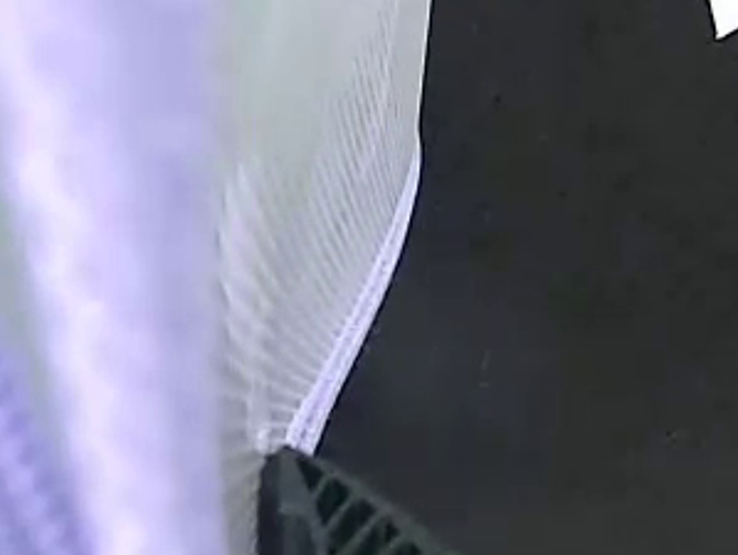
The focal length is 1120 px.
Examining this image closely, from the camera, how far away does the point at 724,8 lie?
0.251 metres

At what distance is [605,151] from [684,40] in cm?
2.8

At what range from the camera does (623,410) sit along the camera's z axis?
0.882ft

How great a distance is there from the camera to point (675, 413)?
0.272m

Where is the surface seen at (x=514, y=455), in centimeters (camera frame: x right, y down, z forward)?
(3.4, 4.2, 26.6)

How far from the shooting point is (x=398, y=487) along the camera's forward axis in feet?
0.857

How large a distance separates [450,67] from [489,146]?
0.063 ft

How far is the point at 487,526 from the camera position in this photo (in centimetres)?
26.9

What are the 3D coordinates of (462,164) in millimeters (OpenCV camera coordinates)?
(20, -24, 246)

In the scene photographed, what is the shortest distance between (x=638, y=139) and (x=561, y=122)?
0.060ft

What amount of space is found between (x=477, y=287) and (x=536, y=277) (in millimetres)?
14

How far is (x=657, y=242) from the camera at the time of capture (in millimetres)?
261

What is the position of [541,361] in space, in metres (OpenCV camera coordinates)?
(0.040, 0.020, 0.261)

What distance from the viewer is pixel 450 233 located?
0.249m

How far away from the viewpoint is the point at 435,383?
25.7 centimetres

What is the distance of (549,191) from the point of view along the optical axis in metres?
0.252
